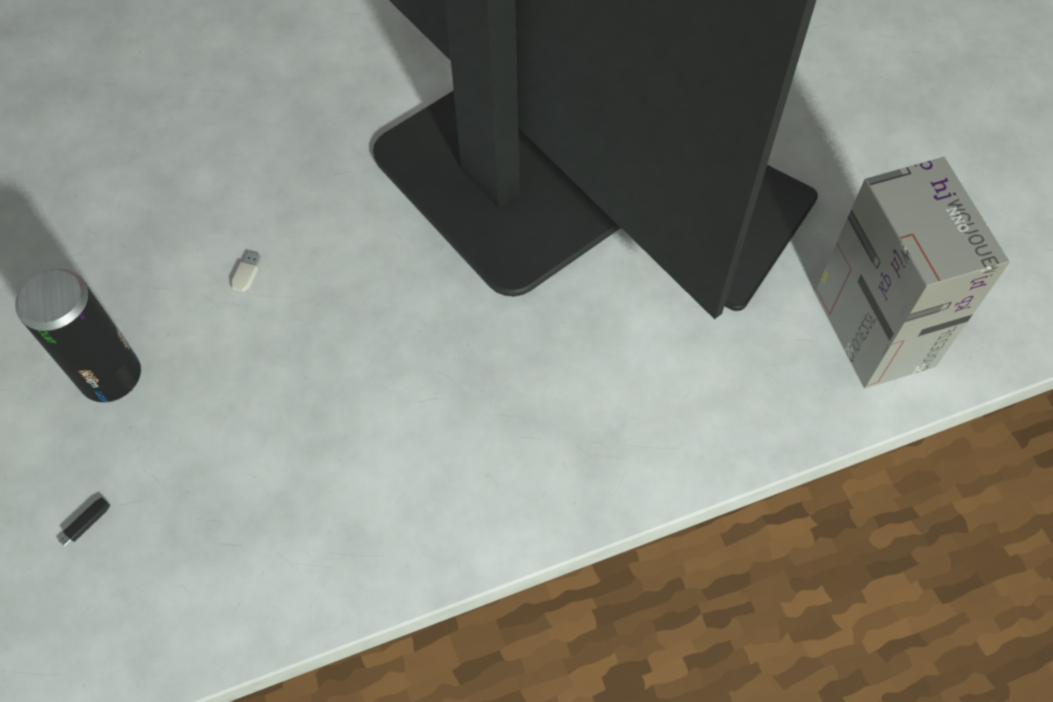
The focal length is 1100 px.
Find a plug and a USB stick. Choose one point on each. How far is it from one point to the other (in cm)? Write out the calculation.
Plug: pixel (84, 521), depth ≈ 86.6 cm
USB stick: pixel (246, 272), depth ≈ 97.3 cm
Offset across the image ≈ 22.6 cm
Depth offset = 97.3 - 86.6 = 10.7 cm
Straight-line distance = √(offset across the image² + depth offset²) = √(22.6² + 10.7²) = 25.0 cm
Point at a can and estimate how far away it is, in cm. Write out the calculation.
Pixel: (78, 334)
Edge pixels: (52, 358), (106, 313)
Apparent size = √((106 - 52)² + (358 - 313)²) = 70 px
True size ≈ 5.2 cm
Depth = focal length · true size / apparent size = 1100 · 5.2 / 70 = 81.7 cm
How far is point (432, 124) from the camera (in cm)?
104.5
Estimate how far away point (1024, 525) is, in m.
1.76
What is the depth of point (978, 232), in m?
0.80
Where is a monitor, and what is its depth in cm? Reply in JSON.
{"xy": [609, 120], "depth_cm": 78.9}
